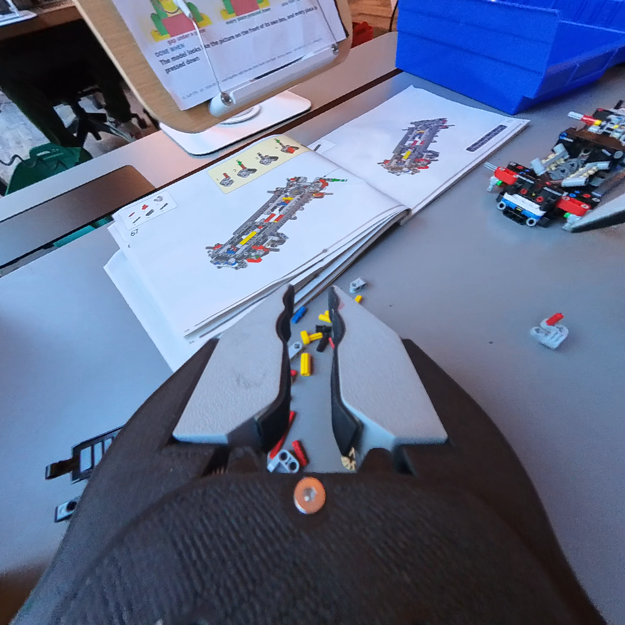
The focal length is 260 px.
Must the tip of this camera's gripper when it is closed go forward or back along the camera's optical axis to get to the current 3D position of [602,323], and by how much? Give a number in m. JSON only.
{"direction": "forward", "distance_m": 0.049}

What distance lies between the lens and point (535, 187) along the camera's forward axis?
244 millimetres

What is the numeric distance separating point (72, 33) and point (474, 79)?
58.57 inches

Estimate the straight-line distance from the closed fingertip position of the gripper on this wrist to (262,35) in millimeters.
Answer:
365

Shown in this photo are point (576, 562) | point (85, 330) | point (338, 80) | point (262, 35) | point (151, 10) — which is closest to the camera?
point (576, 562)

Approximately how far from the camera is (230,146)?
0.395m

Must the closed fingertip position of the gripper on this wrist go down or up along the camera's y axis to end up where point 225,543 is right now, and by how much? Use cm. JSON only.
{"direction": "down", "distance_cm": 5.4}

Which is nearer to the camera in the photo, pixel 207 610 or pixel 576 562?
pixel 207 610

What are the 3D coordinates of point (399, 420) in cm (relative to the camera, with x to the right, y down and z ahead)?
(2.2, 2.8, 6.8)

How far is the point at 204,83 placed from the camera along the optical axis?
29.1 centimetres

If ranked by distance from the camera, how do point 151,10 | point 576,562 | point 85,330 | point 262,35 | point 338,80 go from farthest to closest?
point 338,80
point 262,35
point 151,10
point 85,330
point 576,562

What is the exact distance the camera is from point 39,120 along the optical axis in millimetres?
1286

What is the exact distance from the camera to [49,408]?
200 millimetres

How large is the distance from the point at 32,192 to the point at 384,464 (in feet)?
1.790

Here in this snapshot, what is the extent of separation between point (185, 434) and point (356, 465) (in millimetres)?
131

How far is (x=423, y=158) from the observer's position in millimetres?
329

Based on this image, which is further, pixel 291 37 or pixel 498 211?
pixel 291 37

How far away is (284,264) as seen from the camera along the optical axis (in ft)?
0.762

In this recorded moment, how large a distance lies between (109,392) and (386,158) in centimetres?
38.5

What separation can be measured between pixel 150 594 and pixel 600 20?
73.9cm

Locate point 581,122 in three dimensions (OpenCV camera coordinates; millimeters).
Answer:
(360, -254, 350)

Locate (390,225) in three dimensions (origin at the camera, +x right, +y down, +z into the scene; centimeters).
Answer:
(7.6, -8.6, 25.7)

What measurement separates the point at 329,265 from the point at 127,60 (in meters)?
0.281

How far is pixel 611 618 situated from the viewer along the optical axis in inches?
4.88

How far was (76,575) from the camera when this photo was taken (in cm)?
4.3

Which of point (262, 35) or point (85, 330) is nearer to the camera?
point (85, 330)

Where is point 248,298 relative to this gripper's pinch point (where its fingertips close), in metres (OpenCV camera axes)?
(-0.050, 0.004, 0.056)
